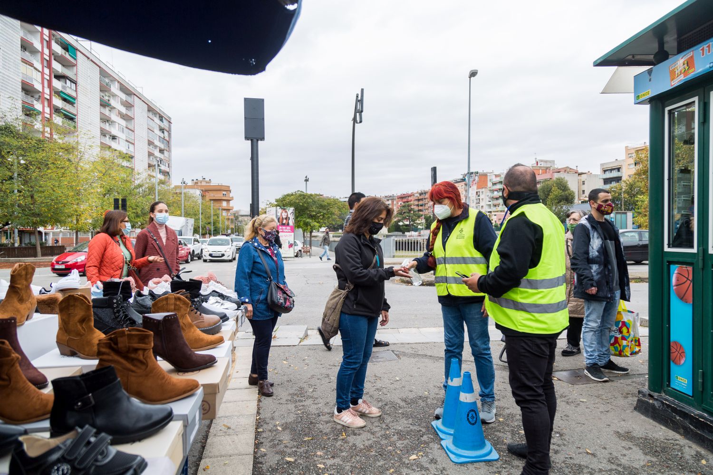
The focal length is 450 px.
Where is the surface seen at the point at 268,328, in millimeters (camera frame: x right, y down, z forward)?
(-844, 875, 4277)

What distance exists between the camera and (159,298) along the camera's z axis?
2.61 metres

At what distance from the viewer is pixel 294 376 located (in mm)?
4949

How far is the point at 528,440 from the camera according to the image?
276 cm

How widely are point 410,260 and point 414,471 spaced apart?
5.41 feet

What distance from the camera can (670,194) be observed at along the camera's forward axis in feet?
12.3

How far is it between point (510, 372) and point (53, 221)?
29.8 m

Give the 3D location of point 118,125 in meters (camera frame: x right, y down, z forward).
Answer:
(-33.79, -15.93, 63.38)

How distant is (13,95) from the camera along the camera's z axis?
37500 mm

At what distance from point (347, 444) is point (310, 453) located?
0.97ft

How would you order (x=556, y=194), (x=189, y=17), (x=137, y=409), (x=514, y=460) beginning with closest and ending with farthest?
(x=137, y=409) < (x=189, y=17) < (x=514, y=460) < (x=556, y=194)

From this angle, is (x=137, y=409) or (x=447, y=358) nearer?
(x=137, y=409)

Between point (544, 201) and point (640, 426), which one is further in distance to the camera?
point (544, 201)

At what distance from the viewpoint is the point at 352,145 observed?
20.3 meters

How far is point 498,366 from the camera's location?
528 centimetres

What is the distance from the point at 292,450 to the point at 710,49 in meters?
4.11

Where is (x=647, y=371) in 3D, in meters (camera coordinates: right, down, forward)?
(3.32, 1.53, 5.10)

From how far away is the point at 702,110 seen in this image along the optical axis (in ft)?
11.0

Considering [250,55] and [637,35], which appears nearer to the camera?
[250,55]

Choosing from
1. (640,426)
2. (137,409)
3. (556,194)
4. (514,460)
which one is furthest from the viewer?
(556,194)

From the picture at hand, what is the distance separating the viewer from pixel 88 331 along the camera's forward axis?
2.36 m

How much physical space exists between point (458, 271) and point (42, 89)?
51.3 meters

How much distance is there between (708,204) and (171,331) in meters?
3.78
